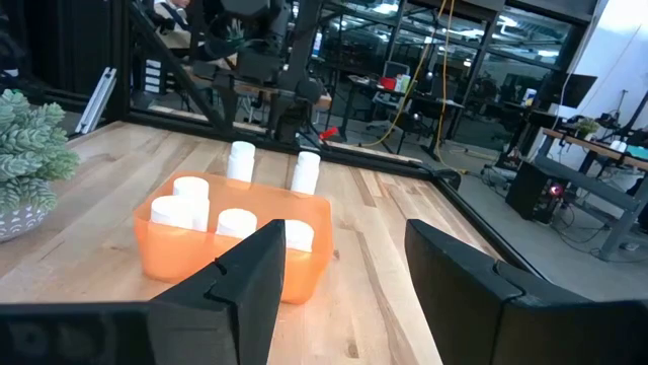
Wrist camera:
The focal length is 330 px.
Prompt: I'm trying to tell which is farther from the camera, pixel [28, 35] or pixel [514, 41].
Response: Probably pixel [514, 41].

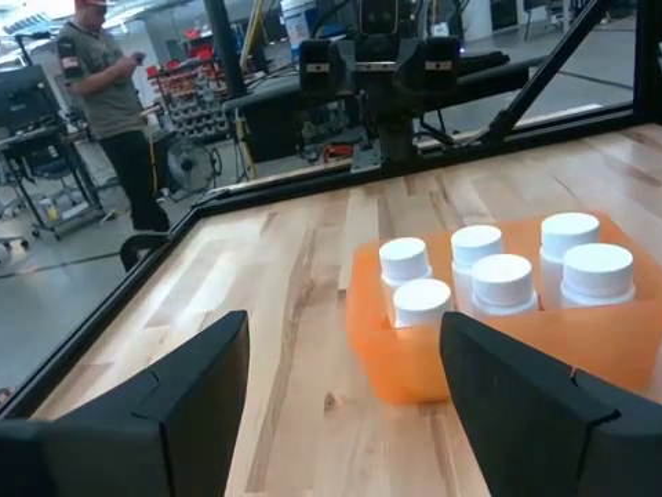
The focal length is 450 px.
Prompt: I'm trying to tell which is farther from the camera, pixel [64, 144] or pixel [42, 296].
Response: Probably pixel [64, 144].

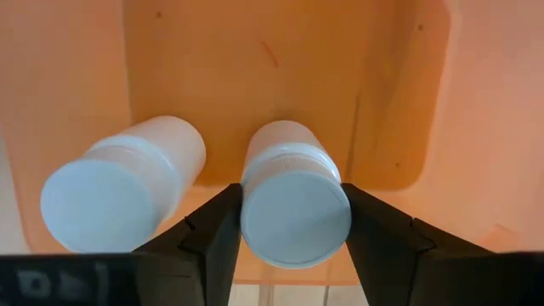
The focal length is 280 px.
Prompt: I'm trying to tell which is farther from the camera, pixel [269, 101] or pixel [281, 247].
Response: Probably pixel [269, 101].

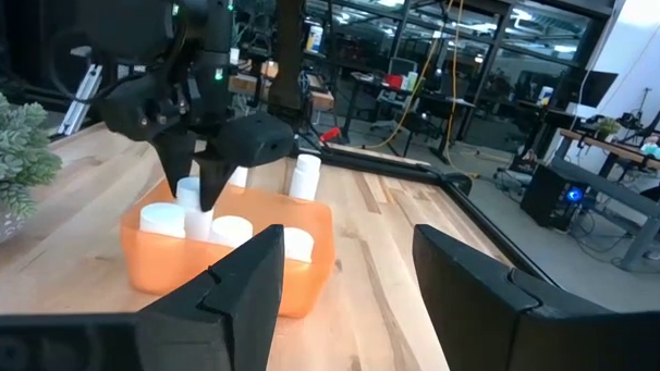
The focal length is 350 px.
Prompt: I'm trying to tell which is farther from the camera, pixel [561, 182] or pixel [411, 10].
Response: Probably pixel [411, 10].

